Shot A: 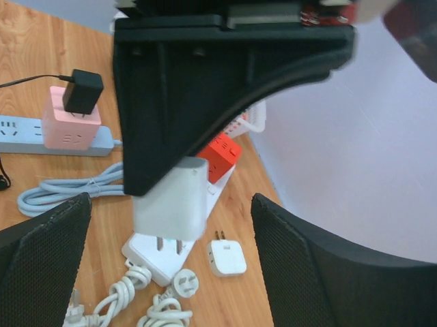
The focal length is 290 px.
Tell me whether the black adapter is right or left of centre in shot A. left
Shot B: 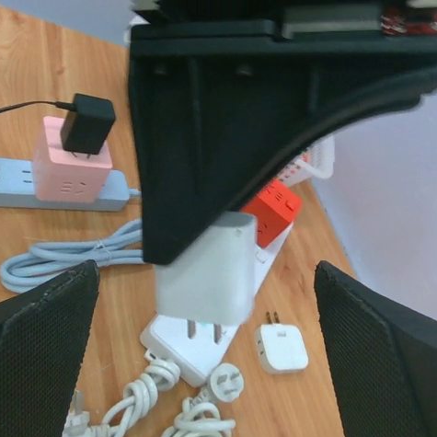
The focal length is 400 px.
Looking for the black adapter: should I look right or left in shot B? left
